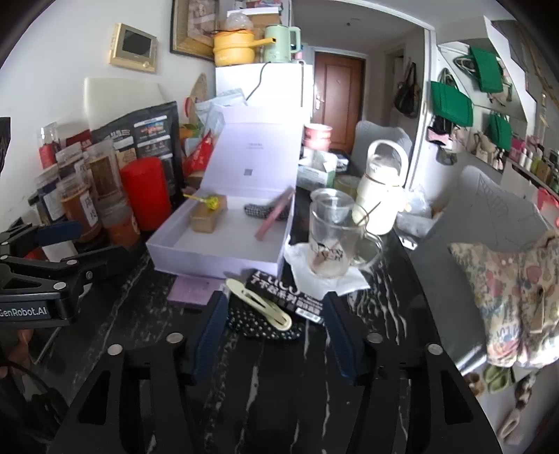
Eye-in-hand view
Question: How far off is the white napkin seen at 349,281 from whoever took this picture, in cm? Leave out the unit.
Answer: 32.7

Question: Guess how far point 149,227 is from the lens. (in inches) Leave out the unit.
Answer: 16.7

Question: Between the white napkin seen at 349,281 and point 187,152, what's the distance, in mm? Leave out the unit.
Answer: 618

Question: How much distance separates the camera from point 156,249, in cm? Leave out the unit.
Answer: 30.7

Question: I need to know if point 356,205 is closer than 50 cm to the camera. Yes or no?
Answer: yes

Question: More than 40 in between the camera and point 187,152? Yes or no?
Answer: no

